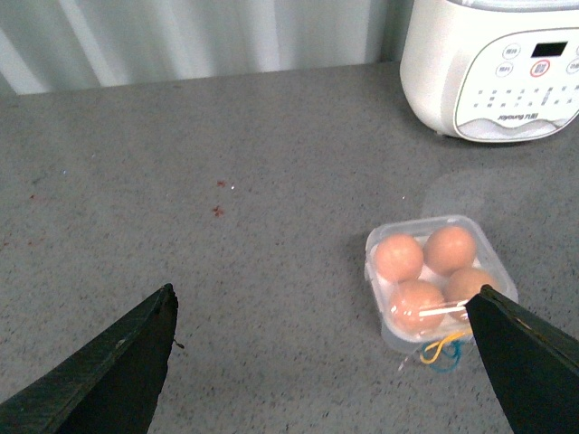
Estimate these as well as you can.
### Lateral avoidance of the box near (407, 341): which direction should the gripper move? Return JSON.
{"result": "left"}

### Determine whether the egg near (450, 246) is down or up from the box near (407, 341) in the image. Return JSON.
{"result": "up"}

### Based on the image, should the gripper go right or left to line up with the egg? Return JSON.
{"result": "right"}

